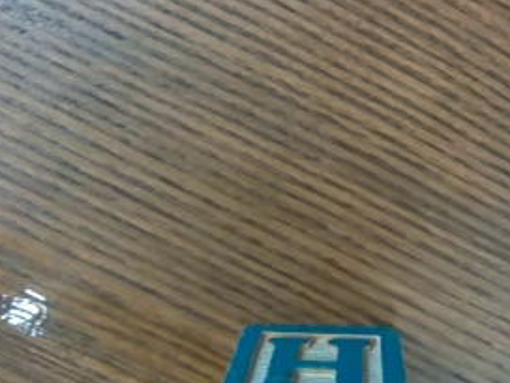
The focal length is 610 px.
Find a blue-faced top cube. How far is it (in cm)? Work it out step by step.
Position in the image: (314, 368)
Endpoints: (229, 369), (402, 369)
Apparent size = 402 − 229 = 173 px
Actual size ≈ 2.9 cm
Depth = focal length × actual size ÷ apparent size = 610 × 2.9 ÷ 173 = 10.2 cm
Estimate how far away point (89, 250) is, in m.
0.116
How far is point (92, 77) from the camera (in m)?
0.106
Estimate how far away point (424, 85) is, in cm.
10.5
